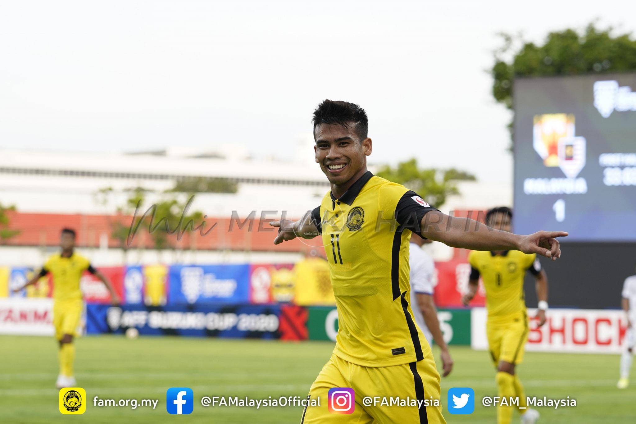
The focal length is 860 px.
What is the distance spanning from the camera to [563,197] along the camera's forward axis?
75.5 feet

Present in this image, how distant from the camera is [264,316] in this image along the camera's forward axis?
26.0 meters

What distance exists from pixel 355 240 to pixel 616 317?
18.0 m

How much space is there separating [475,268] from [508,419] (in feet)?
6.24

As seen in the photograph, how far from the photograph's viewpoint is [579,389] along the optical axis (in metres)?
13.6

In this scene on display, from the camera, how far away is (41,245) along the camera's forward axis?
2365 inches

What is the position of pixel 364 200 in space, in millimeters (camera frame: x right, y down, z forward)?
(256, -64, 4785)

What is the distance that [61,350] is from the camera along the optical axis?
43.8 feet

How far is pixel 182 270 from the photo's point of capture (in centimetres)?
3262

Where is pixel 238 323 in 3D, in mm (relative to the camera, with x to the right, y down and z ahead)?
(-2458, 3436, 26500)

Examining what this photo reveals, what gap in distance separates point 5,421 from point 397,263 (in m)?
6.62

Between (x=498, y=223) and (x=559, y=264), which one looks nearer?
(x=498, y=223)

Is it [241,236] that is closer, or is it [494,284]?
[494,284]

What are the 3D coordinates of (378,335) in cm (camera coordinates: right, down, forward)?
(33, 68, 477)

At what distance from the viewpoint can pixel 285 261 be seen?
6450 centimetres

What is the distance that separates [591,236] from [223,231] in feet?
119

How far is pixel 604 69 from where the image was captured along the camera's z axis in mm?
41312

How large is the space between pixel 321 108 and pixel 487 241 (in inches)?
48.4

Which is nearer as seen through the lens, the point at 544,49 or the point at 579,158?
the point at 579,158

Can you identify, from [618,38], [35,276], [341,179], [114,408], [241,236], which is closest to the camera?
[341,179]

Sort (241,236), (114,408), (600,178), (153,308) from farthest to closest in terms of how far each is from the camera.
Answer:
(241,236)
(153,308)
(600,178)
(114,408)

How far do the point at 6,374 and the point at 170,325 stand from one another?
12.4 metres

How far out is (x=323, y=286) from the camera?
2930 centimetres
